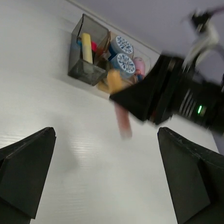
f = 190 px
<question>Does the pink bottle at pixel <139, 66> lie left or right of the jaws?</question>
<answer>right</answer>
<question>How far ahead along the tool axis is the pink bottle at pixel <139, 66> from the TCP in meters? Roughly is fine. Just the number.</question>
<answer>0.38</answer>
